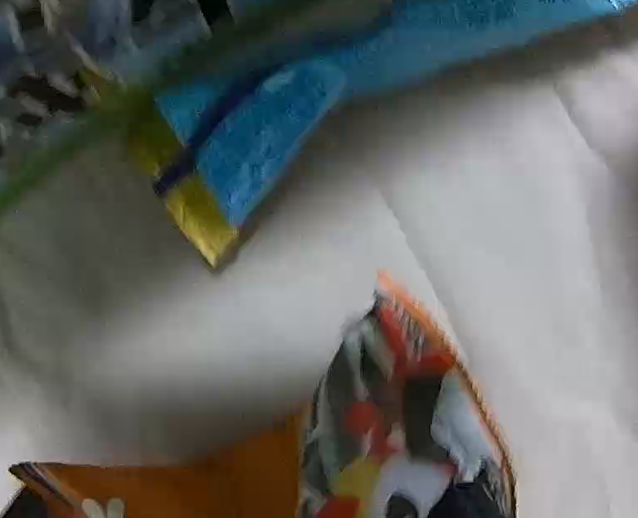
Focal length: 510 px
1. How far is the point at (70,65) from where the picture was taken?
around 0.093 metres
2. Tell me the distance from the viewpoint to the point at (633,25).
around 0.133 metres
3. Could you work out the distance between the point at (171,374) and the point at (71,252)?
around 0.043 metres
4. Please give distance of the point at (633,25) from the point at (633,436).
around 0.131 metres
